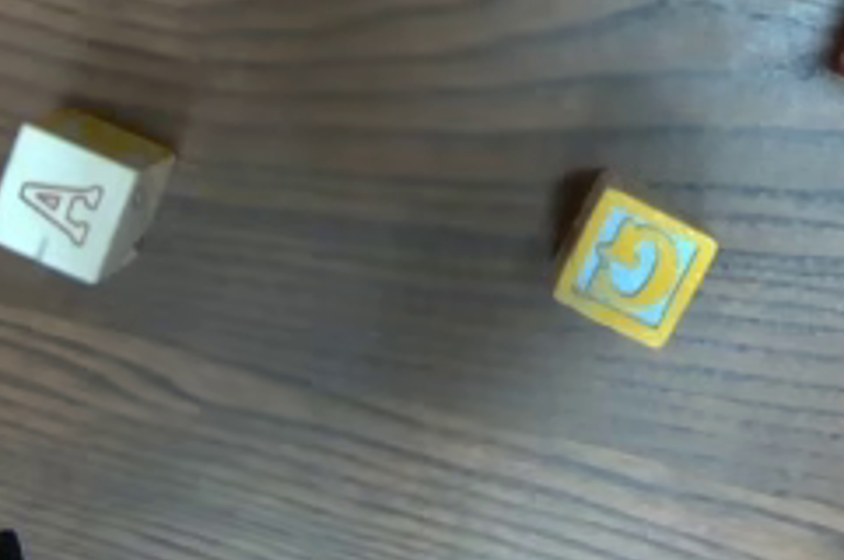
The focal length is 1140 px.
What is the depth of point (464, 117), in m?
0.291
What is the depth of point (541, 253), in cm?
29.7
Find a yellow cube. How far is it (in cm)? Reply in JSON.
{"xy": [642, 253], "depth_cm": 26.5}
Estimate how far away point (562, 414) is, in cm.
30.4
